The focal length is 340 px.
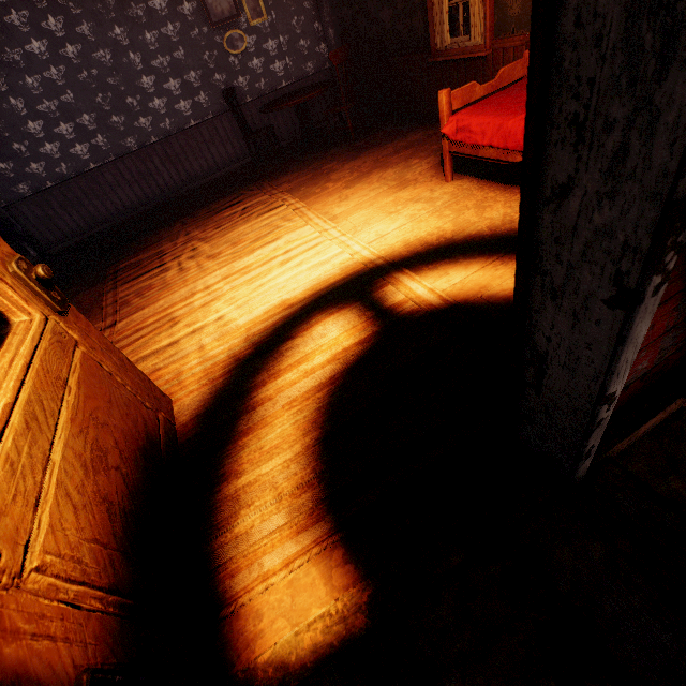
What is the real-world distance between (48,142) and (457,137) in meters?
6.89

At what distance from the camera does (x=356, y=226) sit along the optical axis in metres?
3.51

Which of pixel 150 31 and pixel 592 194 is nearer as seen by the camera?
pixel 592 194

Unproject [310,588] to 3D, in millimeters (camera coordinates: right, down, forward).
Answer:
(-130, 977, 1362)

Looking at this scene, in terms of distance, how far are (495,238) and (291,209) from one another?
2560mm

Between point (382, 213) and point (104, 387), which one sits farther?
point (382, 213)

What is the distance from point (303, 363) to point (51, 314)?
1.29m

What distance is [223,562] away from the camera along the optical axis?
1.50 metres

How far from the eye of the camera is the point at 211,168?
281 inches

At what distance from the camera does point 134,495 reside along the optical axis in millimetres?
1406

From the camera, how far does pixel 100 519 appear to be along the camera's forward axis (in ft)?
3.83

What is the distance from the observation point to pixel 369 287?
103 inches

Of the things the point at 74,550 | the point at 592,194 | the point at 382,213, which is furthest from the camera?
the point at 382,213

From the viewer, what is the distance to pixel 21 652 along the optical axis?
0.75m

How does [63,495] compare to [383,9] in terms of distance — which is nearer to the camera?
[63,495]

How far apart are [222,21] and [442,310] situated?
721cm

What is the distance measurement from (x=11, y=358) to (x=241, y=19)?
7.72 metres

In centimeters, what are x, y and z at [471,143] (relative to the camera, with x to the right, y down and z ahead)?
(114, -177, 304)

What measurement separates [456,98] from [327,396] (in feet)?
9.97

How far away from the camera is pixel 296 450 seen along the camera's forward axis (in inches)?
70.7

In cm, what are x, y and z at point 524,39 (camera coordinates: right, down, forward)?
(190, -318, 359)

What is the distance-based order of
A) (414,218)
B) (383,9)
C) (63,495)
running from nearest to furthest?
1. (63,495)
2. (414,218)
3. (383,9)

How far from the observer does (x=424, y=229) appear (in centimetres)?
307
